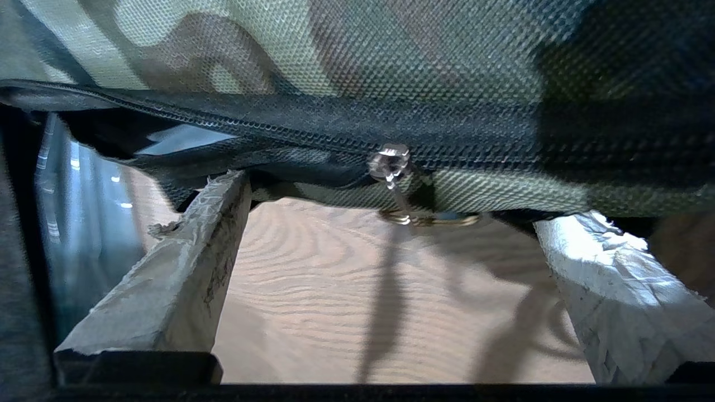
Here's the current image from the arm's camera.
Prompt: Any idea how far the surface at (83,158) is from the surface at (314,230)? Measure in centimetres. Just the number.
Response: 34.9

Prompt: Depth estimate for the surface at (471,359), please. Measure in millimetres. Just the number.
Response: 253

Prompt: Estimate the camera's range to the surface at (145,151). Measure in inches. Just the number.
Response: 5.3

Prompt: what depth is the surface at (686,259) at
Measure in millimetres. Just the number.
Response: 176

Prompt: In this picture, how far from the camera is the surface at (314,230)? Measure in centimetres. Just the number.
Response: 31.4

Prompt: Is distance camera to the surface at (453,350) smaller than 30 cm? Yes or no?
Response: Yes

